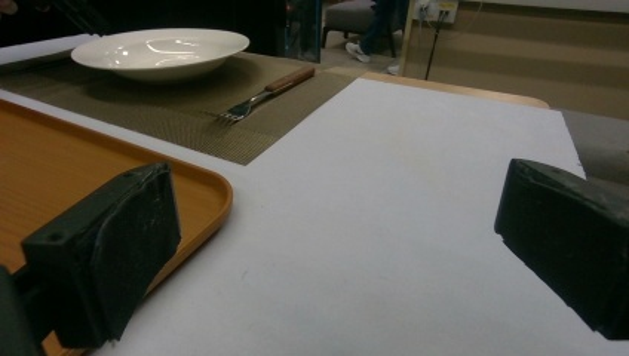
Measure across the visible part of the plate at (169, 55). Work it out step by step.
Physical span ~ 18.2 cm
Edge pixels: (76, 61), (241, 51)
Span in the image = sqrt((241 - 76)**2 + (61 - 51)**2) = 165 px
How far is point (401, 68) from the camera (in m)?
1.501
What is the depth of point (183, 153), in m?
0.264
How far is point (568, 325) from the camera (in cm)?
14.4
